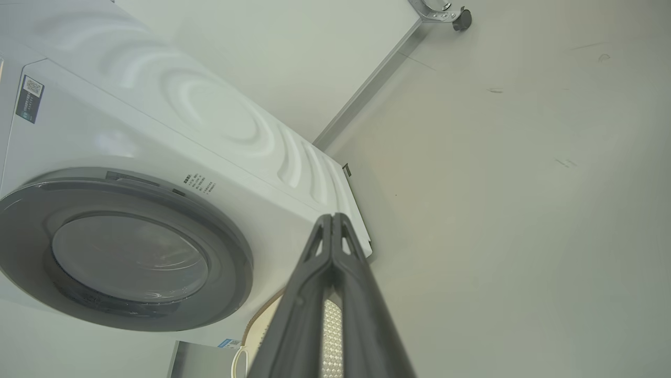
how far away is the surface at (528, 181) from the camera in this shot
approx. 46.7 cm

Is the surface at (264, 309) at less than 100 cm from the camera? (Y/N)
Y

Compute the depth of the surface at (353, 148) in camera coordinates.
approx. 101.8 cm

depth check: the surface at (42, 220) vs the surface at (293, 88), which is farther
the surface at (293, 88)

